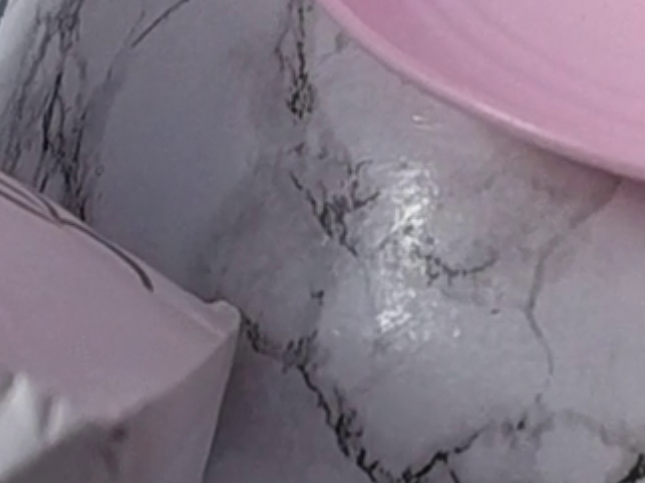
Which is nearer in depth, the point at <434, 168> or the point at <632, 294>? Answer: The point at <632, 294>, by the look of it.
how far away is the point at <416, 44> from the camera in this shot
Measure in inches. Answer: Around 4.1 inches.
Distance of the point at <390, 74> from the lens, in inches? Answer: Looks like 5.3 inches.
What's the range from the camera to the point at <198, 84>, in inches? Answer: Roughly 6.7 inches from the viewpoint.
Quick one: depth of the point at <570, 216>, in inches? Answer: Looks like 4.1 inches.
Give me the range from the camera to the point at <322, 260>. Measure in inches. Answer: It's 5.1 inches away.
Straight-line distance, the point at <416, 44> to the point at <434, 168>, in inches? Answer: ~1.0 inches
